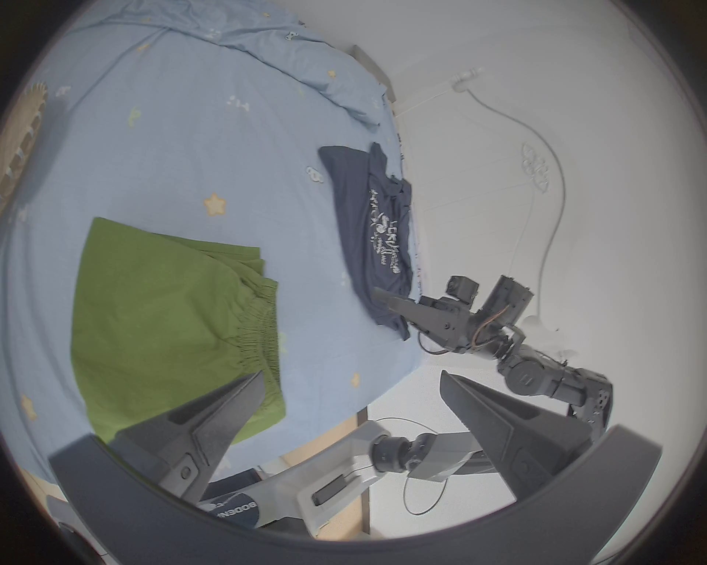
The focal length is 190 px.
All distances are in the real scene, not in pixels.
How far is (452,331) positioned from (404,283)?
1.495 feet

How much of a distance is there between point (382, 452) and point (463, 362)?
0.503 m

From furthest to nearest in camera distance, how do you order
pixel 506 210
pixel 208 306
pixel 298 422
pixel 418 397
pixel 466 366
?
1. pixel 418 397
2. pixel 466 366
3. pixel 506 210
4. pixel 298 422
5. pixel 208 306

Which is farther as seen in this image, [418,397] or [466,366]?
[418,397]

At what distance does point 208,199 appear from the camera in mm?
228

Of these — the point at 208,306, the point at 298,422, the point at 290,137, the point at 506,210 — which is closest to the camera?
the point at 208,306

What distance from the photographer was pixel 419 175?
814 millimetres

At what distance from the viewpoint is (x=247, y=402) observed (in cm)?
7.1

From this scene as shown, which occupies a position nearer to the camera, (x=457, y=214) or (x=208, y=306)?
(x=208, y=306)

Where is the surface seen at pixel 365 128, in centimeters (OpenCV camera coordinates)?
(4.7, -58.5, 60.2)

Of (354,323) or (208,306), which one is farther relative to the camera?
(354,323)

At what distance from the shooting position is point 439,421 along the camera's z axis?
2.250ft

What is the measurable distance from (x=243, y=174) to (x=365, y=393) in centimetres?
54.3

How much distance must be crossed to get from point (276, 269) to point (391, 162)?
70.0 cm

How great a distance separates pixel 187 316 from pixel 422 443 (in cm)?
45.4

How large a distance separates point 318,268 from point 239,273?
16.9 cm

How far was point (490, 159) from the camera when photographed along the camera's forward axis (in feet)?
1.931

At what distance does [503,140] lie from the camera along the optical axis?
0.544 meters

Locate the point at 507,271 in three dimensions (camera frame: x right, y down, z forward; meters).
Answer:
(0.556, -0.042, 0.570)

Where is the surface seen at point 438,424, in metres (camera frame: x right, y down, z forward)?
(0.381, 0.633, 0.689)

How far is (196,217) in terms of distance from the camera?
0.708 ft

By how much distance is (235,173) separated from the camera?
0.260 m

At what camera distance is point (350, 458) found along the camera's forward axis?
1.050 ft
